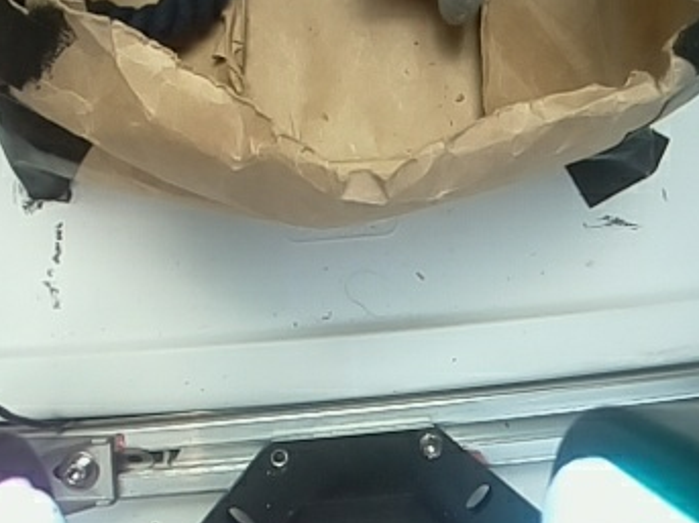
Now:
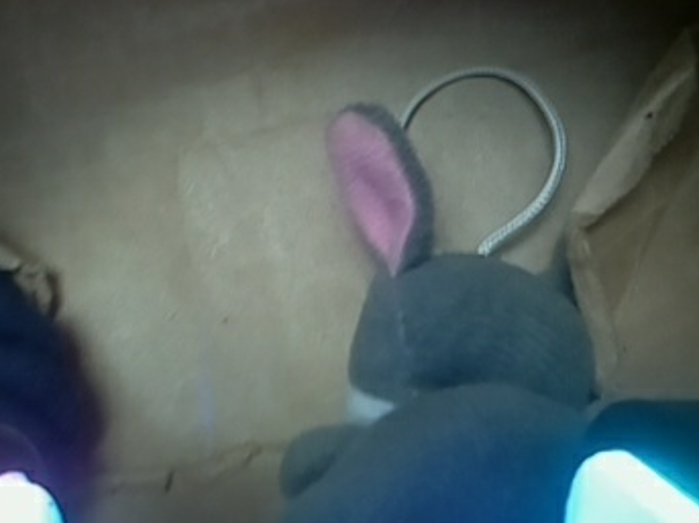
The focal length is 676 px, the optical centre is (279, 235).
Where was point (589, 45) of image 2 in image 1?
out of view
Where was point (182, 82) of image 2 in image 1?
out of view
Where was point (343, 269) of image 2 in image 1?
out of view
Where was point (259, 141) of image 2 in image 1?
out of view
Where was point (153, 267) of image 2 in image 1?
out of view
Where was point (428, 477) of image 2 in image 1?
out of view
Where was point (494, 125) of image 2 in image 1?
out of view
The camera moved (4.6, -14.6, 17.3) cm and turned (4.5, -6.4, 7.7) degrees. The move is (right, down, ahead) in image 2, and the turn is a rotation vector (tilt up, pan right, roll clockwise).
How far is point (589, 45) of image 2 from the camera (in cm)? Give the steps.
In image 1: out of view, so can't triangulate
Depth ≈ 12.2 cm
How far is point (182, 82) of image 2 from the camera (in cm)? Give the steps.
In image 1: out of view, so can't triangulate
Depth ≈ 13.2 cm
